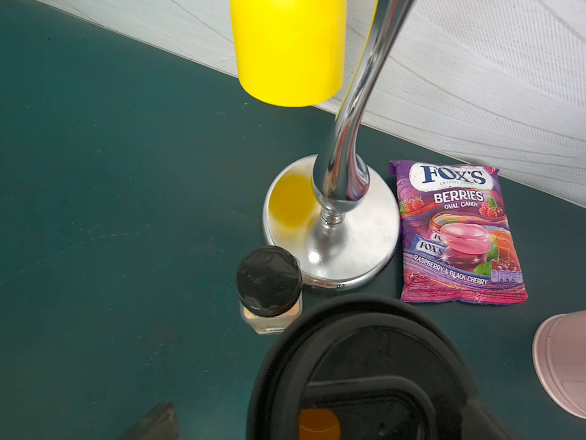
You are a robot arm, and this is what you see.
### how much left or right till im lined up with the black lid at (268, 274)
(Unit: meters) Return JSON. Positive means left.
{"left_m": 0.031}

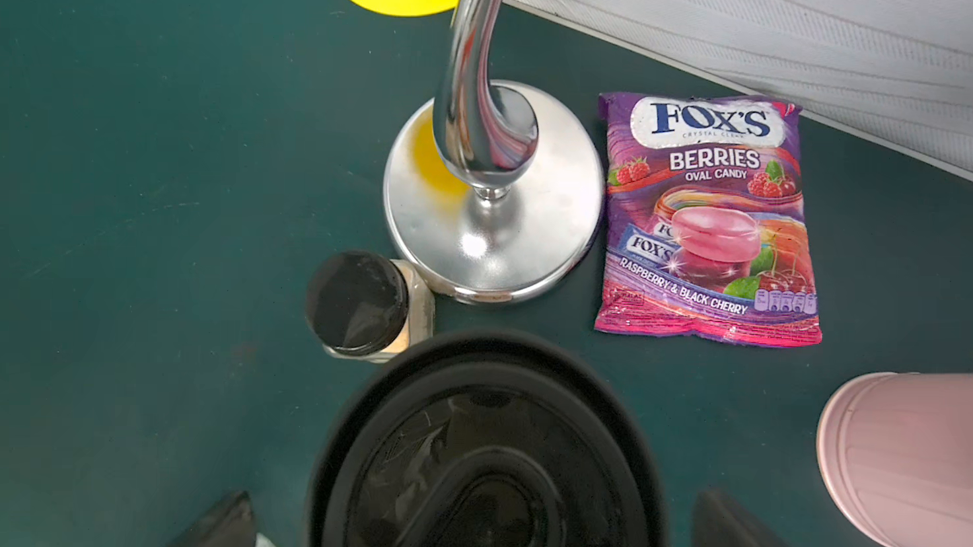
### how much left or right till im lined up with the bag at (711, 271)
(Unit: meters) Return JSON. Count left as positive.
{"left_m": -0.147}

